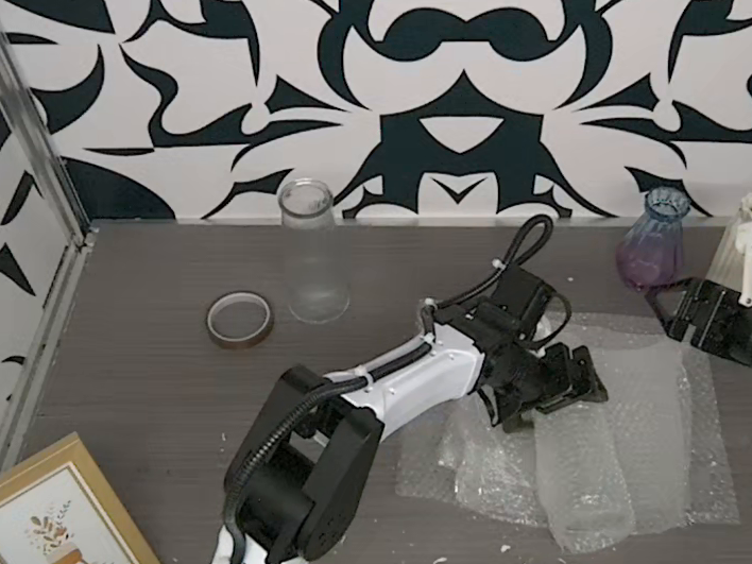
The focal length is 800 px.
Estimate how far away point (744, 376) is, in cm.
95.7
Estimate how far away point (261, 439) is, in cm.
62.4
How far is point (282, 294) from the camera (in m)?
1.108
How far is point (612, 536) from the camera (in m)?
0.912
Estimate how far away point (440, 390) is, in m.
0.706
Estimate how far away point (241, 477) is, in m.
0.626
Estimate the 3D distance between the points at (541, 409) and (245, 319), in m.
0.439
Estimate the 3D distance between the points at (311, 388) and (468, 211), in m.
0.680
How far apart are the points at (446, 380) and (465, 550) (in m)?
0.288
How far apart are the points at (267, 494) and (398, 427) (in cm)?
12.0
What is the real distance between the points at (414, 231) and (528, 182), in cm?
19.4
